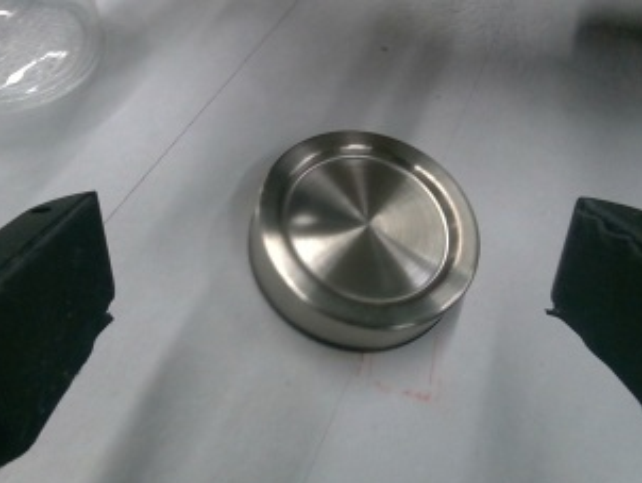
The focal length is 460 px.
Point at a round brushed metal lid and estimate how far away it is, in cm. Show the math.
Position in the image: (364, 232)
Opposite edges: (260, 197), (467, 286)
Size in the image = √((467 - 260)² + (286 - 197)²) = 225 px
Actual size ≈ 6.9 cm
Depth = focal length · actual size / size in the image = 460 · 6.9 / 225 = 14.1 cm
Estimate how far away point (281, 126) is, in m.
0.180
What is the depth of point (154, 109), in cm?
17.4
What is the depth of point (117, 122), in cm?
16.8
